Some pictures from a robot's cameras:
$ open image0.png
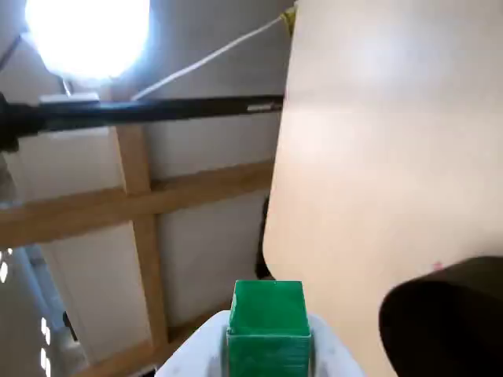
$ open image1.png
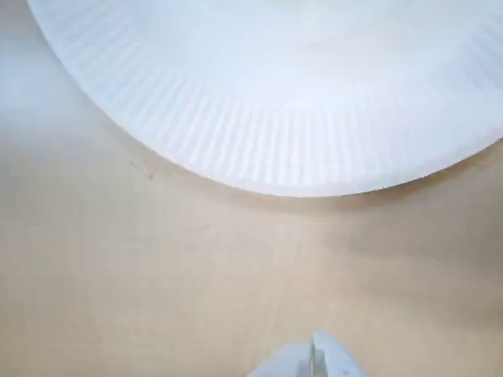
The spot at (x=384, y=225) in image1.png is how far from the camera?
Close to 12.2 centimetres.
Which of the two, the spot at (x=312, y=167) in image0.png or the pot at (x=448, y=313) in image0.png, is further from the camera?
I'd go with the spot at (x=312, y=167) in image0.png.
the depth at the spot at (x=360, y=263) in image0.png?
Looks like 32.8 centimetres.
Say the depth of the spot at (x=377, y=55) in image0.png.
The camera is 25.9 centimetres from the spot at (x=377, y=55) in image0.png.
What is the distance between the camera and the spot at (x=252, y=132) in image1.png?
I'd say 11.1 centimetres.
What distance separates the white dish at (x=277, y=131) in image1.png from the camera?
The white dish at (x=277, y=131) in image1.png sits about 11.1 centimetres away.
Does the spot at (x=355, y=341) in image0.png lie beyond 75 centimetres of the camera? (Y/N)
N
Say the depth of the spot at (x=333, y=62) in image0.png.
Its depth is about 30.2 centimetres.
